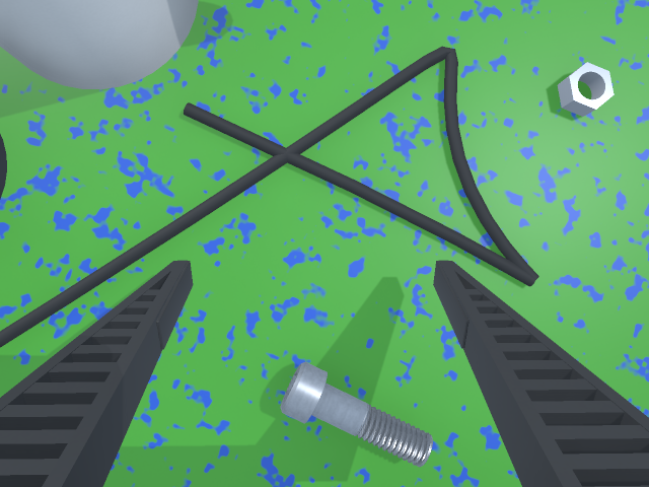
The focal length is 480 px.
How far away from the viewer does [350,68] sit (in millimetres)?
183

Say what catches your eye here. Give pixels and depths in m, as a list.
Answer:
- bolt (353, 415): 0.159 m
- nut (595, 85): 0.185 m

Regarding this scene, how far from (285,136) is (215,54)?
0.041 metres

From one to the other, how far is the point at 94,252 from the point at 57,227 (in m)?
0.016

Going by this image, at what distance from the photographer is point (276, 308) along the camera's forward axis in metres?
0.175

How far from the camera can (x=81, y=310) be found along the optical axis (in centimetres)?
17.1

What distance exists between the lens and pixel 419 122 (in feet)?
0.602

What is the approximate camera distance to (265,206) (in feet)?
0.583

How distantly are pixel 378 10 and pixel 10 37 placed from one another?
0.126 m

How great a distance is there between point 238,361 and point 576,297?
13.0cm

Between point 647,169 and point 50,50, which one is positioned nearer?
point 50,50

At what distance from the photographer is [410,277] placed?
17.9 cm

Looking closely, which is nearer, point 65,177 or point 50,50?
point 50,50

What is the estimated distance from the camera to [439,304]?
17.9 cm

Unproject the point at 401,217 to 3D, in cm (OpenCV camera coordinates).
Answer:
(2.9, -1.0, 17.8)

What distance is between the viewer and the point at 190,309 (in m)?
0.173

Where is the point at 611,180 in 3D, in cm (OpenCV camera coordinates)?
(11.3, -2.5, 18.6)
